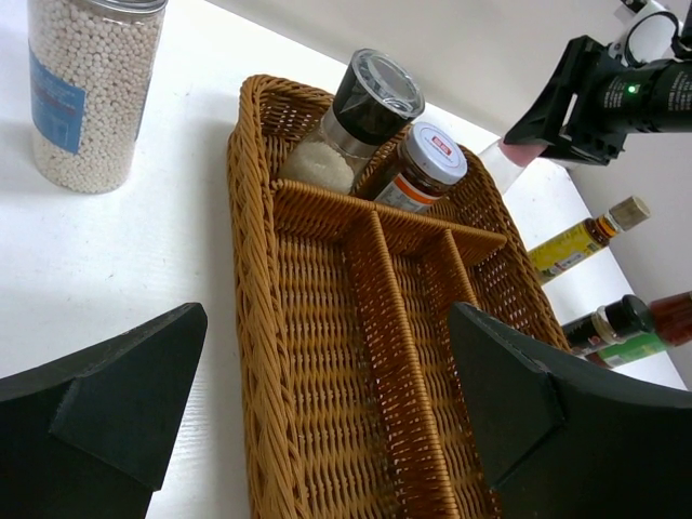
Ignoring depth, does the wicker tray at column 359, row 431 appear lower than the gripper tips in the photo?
yes

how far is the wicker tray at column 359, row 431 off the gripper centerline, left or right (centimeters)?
right 1.9

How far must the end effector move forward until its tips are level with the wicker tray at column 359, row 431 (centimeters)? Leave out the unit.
1.4

